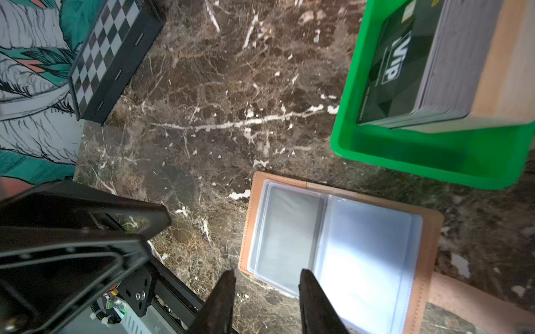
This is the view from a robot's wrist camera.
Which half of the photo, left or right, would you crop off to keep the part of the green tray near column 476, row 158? left
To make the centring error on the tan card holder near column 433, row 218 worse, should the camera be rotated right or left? left
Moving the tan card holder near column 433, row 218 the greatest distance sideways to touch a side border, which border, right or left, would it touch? left
